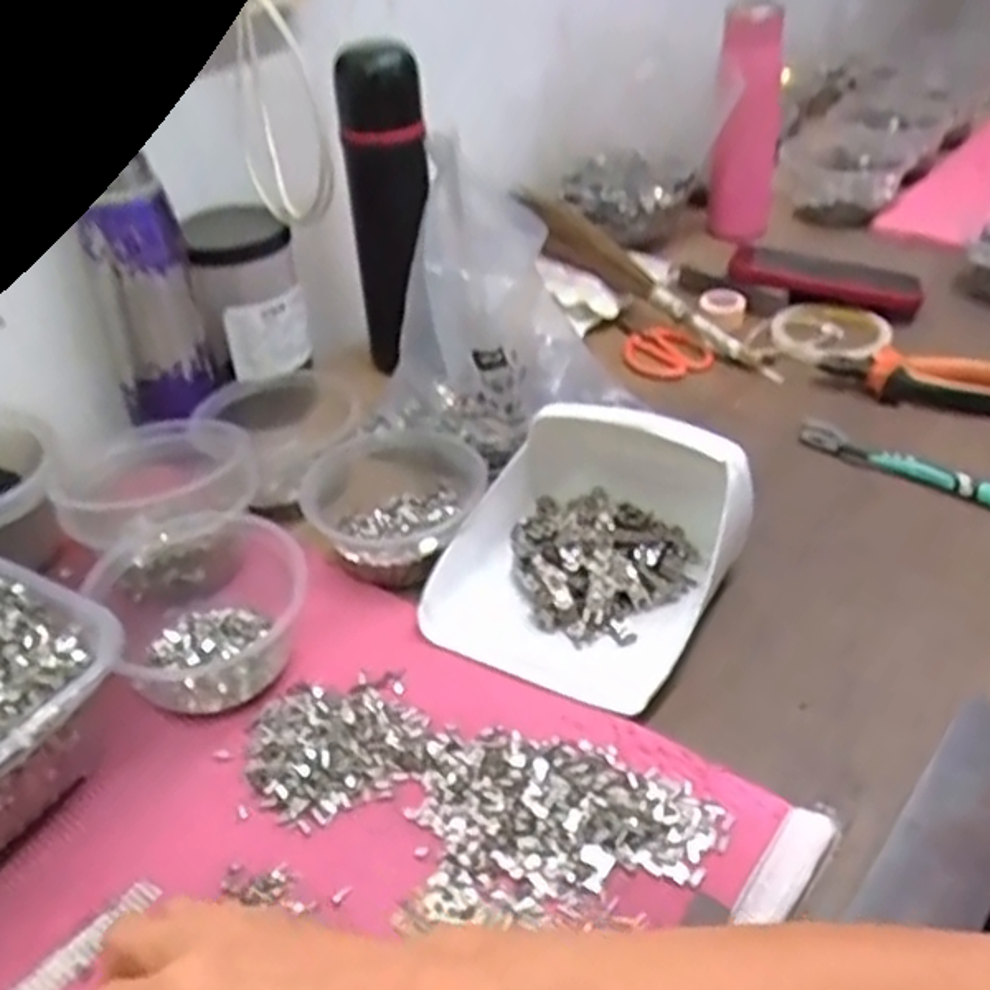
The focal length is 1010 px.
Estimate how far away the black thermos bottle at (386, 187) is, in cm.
78.5
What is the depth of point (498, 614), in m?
0.545
